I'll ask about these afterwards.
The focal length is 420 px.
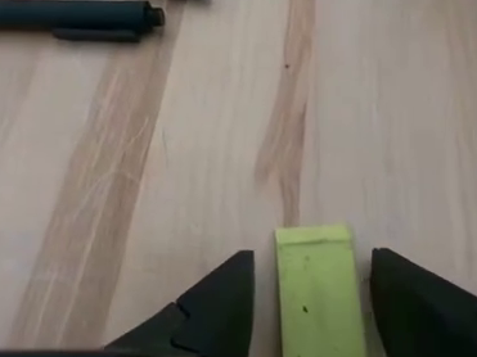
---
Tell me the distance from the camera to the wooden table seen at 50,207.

10.9 cm

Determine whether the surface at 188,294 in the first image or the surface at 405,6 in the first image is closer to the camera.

the surface at 188,294 in the first image

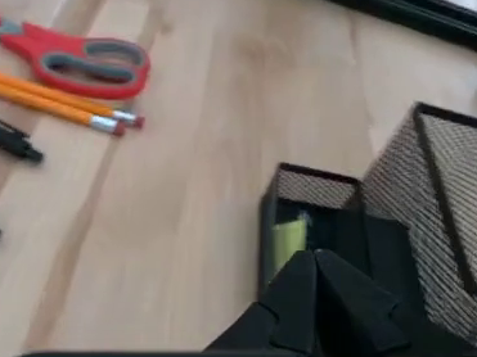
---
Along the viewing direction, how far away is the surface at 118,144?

26.4 cm

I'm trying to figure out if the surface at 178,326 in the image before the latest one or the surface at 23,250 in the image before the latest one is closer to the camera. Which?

the surface at 178,326 in the image before the latest one

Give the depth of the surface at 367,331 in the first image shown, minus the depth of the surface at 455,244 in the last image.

-5.9 cm

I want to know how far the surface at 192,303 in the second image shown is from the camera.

21.1 cm

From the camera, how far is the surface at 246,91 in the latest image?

33.0 cm

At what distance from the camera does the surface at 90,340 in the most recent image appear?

18.8 cm

